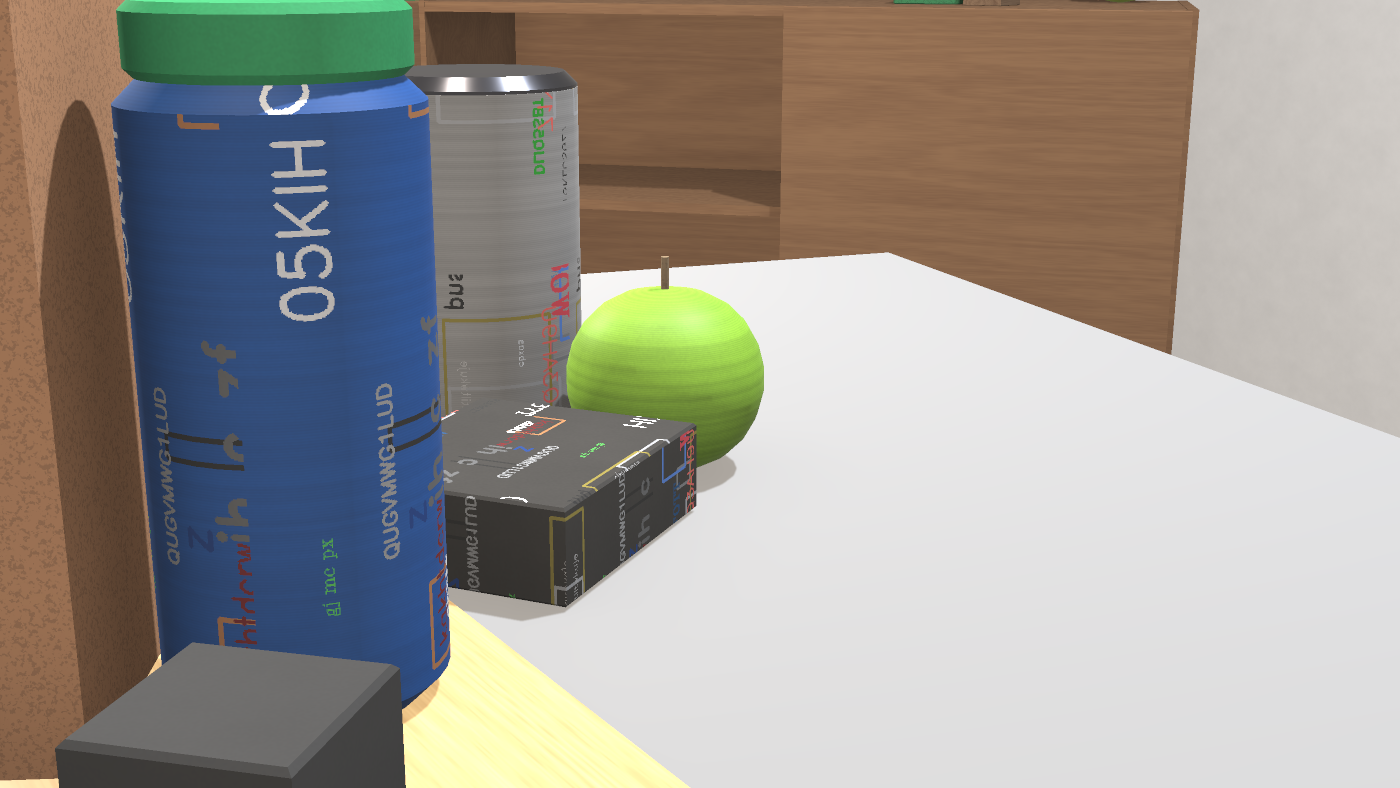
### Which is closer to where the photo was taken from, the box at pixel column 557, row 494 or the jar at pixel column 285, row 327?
The jar.

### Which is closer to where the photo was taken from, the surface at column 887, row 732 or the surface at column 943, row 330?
The surface at column 887, row 732.

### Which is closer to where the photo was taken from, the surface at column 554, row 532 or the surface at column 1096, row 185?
The surface at column 554, row 532.

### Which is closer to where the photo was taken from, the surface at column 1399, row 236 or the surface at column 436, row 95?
The surface at column 436, row 95.

